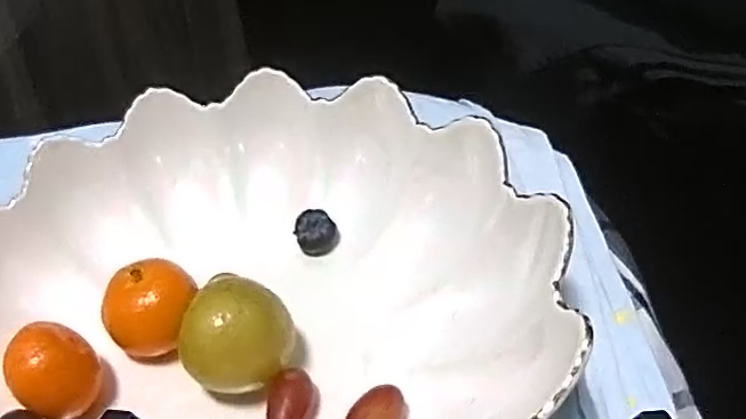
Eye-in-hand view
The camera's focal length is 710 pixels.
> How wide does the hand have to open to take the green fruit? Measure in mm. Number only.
47
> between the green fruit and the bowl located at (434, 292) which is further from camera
bowl
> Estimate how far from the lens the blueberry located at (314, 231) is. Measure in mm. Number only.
338
